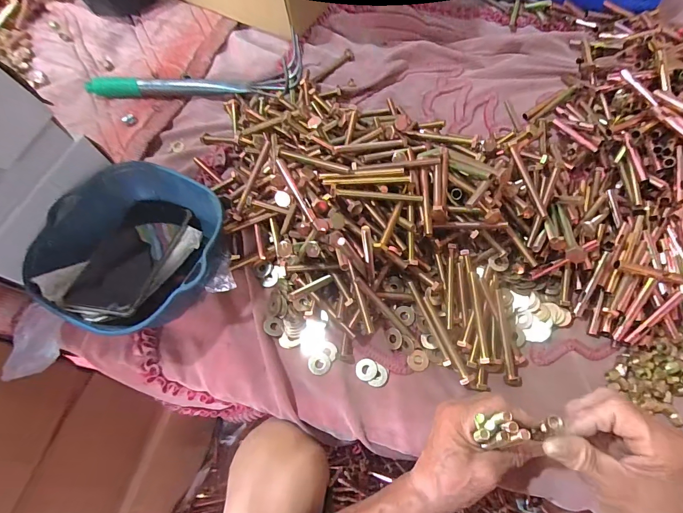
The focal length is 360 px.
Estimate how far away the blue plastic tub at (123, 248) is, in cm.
42.4
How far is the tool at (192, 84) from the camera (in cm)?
58.6
